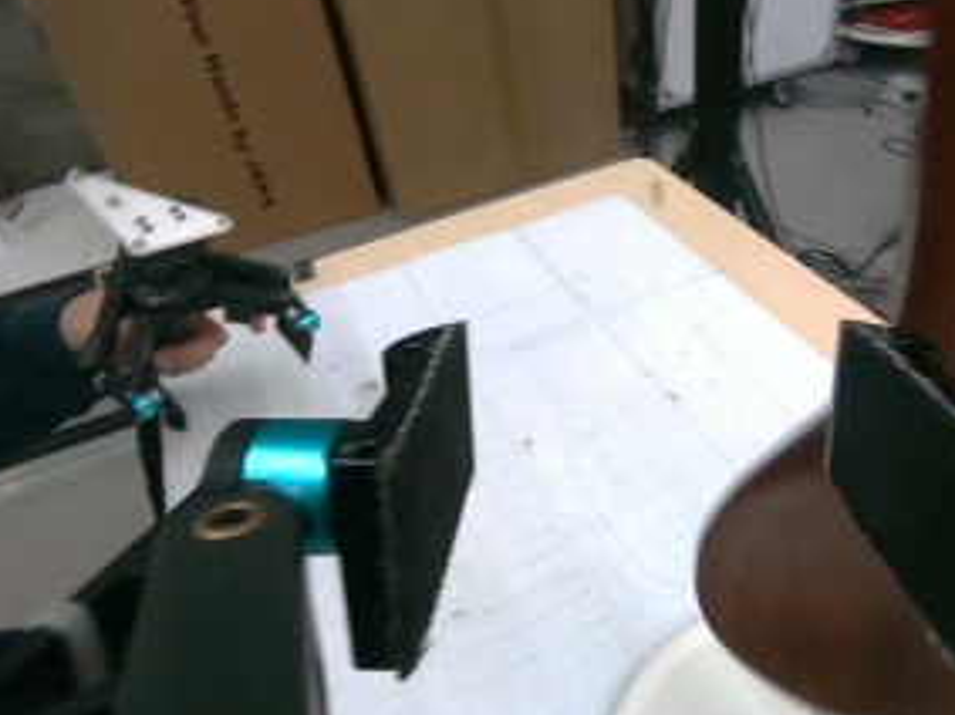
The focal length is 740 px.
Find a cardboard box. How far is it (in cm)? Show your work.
Location: (187, 32)
Edges: (83, 109), (333, 40)
Apparent size = √((333 − 83)² + (109 − 40)²) = 259 px
Physical size ≈ 61.8 cm
Distance = focal length × physical size ÷ apparent size = 740 × 61.8 ÷ 259 = 176.6 cm
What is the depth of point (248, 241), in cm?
209.3
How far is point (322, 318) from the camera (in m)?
0.713
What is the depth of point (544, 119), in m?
2.213
